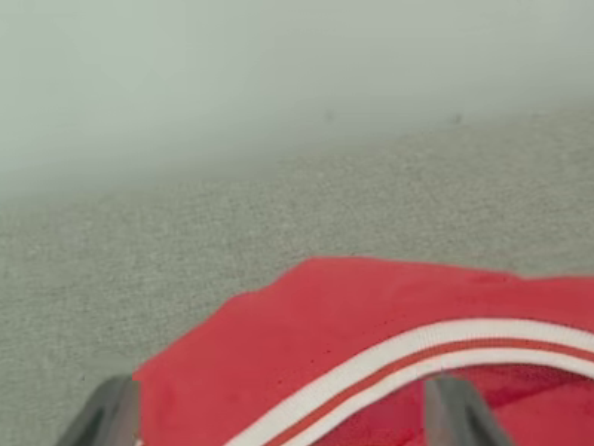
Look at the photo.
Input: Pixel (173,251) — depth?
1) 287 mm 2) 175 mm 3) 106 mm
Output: 1
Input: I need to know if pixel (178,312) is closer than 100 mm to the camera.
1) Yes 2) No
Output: 2
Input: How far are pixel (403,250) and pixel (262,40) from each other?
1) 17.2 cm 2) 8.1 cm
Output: 1
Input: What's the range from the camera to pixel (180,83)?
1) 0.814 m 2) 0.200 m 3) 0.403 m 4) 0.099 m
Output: 3
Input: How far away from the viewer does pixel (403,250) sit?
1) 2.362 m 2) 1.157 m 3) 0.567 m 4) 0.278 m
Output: 4
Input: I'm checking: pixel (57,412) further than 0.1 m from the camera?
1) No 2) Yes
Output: 2
